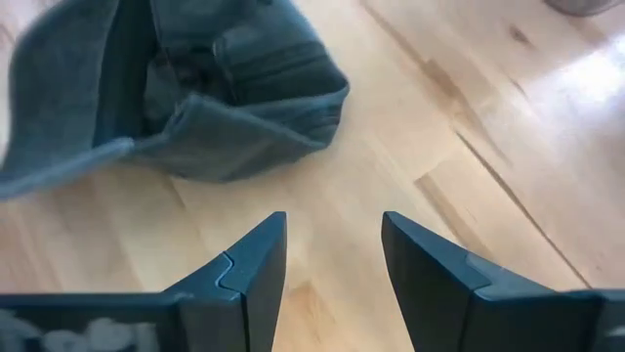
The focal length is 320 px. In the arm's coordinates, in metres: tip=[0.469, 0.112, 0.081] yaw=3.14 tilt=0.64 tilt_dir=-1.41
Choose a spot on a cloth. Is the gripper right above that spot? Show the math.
Cloth: pixel (157, 101)
Spot straight below the gripper: (345, 244)
Error right in the picture ≈ -0.124 m
Error up in the picture ≈ 0.095 m
Picture right, in the arm's axes = (cos(yaw), sin(yaw)) = (cos(3.14), sin(3.14)) = (-1.000, 0.002)
Picture up, in the arm's axes = (-sin(yaw), cos(yaw)) = (-0.002, -1.000)
Move = error right × picture right + error up × picture up = -0.124 × (-1.000, 0.002) + 0.095 × (-0.002, -1.000) = (0.124, -0.095) m
New position = tip + move = (0.469, 0.112) + (0.124, -0.095) = (0.593, 0.017) m
Distance to move = √(0.124² + (-0.095)²) = 0.156 m
Lined up (within 0.02 m)? 0.156 ≥ 0.02, so no
